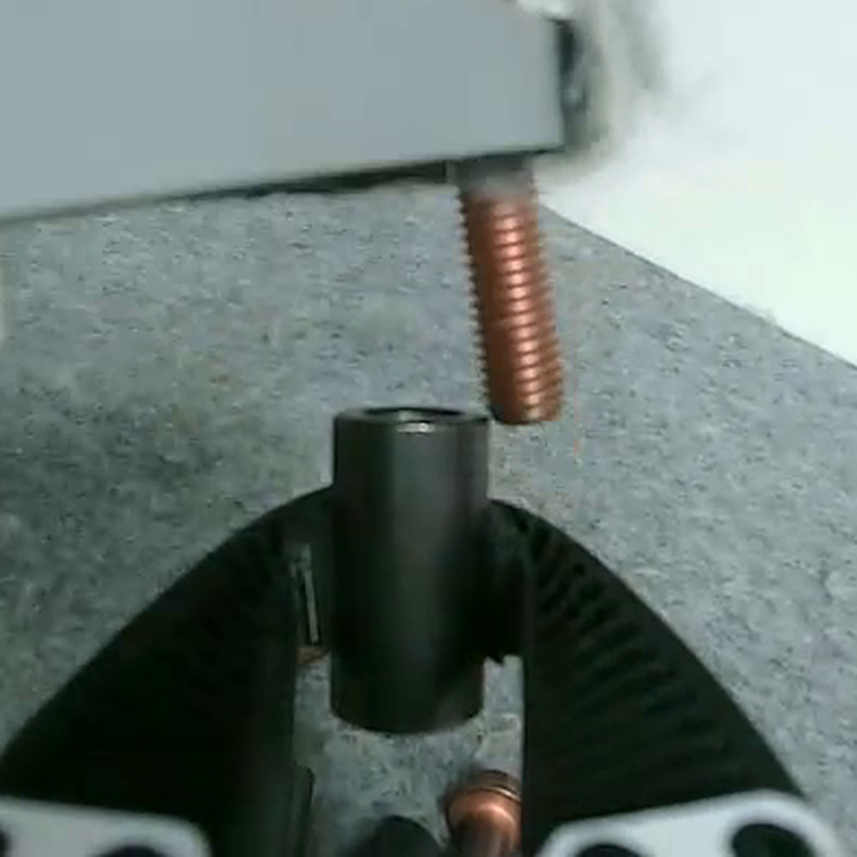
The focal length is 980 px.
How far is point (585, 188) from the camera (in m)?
0.535
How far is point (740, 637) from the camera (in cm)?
30.0
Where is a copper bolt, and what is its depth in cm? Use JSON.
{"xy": [509, 258], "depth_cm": 11.6}
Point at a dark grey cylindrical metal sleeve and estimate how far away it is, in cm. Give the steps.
Location: (406, 465)
Opposite edges: (406, 734), (411, 409)
Span in pixels = sqrt((411 - 406)^2 + (734 - 409)^2) = 325 px
Real span: about 3.7 cm
Depth = focal length * real span / span in pixels = 980 * 3.7 / 325 = 11.2 cm
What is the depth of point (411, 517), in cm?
11.3
